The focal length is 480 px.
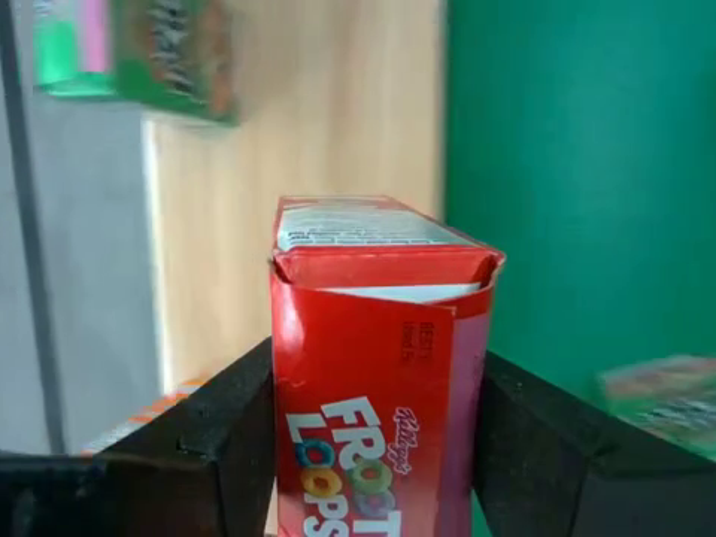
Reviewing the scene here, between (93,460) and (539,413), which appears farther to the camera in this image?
(539,413)

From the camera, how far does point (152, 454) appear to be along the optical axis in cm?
5.6

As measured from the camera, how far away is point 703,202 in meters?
0.303

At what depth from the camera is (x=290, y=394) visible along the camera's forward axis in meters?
0.079

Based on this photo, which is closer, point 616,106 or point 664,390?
point 664,390

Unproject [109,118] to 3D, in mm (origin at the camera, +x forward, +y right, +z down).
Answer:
(1280, -683, -413)

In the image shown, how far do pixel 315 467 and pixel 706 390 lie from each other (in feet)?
0.879

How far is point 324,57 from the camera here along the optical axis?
0.298 meters

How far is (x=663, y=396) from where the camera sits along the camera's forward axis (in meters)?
0.277

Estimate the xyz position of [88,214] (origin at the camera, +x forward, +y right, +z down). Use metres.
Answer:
(1.341, -0.779, -0.158)

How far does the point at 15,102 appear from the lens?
1.341 m

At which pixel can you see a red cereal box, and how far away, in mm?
(379, 375), 77 mm

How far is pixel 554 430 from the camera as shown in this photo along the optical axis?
66 mm

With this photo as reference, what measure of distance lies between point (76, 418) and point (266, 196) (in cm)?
152.6

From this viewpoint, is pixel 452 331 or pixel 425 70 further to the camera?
pixel 425 70

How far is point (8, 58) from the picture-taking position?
1324 millimetres

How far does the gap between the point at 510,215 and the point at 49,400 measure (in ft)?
5.467

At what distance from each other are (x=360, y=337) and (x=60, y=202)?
1567 mm
